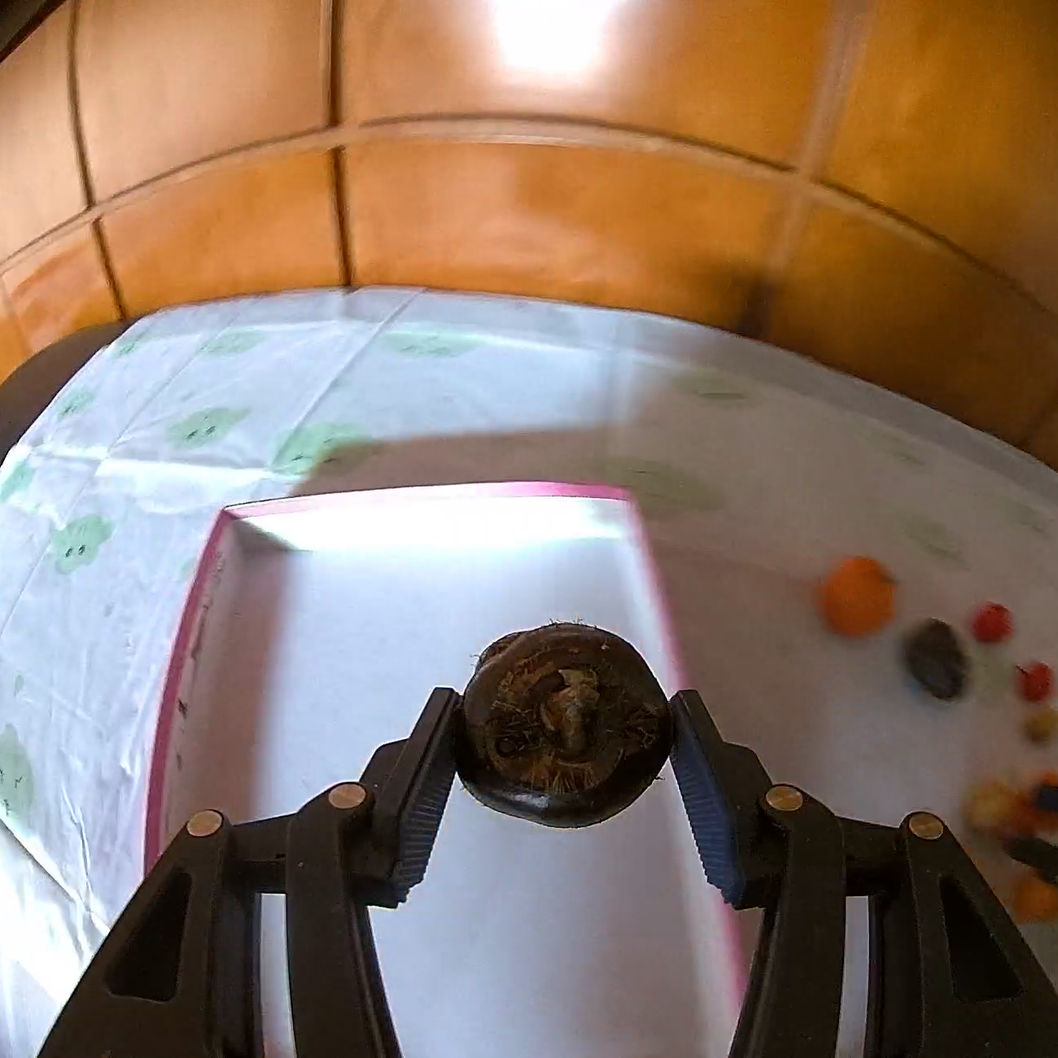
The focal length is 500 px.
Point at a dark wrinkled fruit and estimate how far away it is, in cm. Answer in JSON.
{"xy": [565, 736], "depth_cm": 9.7}
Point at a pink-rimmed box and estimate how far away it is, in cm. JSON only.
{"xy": [325, 615], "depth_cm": 19.3}
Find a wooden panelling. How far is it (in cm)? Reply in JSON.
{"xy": [239, 229], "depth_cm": 33.4}
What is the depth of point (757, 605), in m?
0.221
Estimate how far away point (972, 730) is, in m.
0.194
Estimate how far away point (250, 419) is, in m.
0.263
